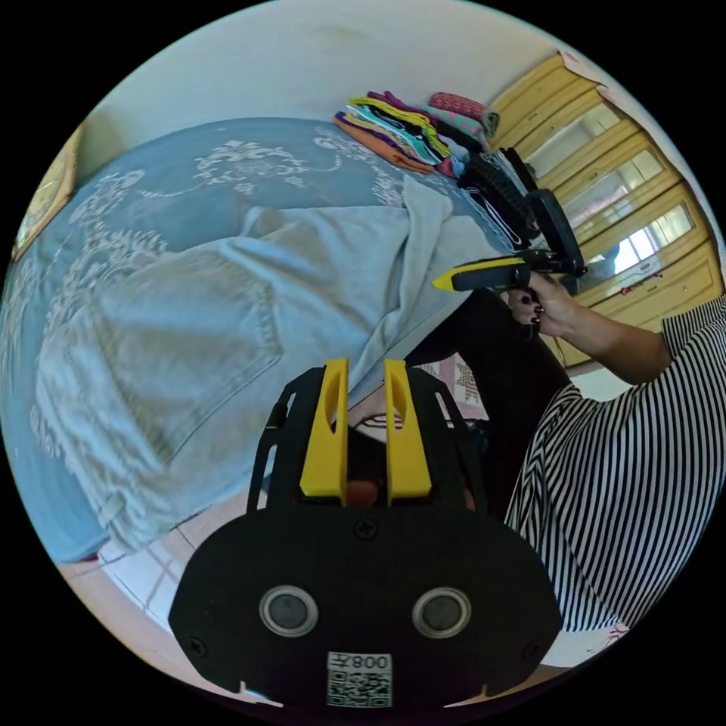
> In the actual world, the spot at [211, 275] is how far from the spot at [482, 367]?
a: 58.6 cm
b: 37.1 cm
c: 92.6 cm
a
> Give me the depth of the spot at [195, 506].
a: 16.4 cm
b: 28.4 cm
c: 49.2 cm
a
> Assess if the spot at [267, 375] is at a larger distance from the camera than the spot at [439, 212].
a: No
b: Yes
a
